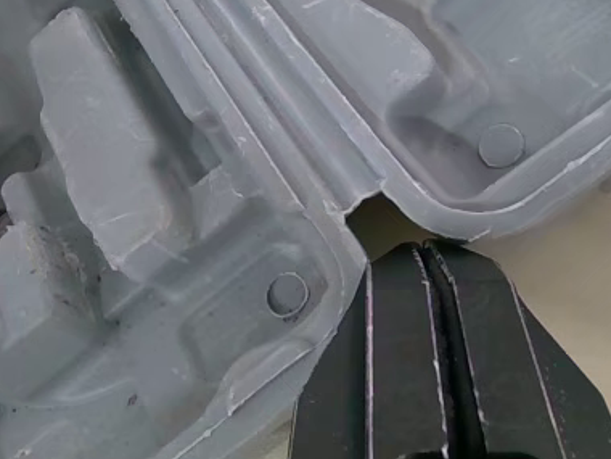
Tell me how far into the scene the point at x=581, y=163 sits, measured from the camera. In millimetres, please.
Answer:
81 millimetres
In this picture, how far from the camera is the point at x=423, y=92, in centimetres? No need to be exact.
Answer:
10 centimetres
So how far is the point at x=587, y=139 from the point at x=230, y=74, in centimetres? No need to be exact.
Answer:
6 centimetres
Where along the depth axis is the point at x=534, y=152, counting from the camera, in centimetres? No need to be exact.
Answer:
10 centimetres
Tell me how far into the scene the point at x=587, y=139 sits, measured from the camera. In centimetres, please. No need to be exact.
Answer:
8 centimetres
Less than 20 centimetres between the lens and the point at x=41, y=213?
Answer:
yes
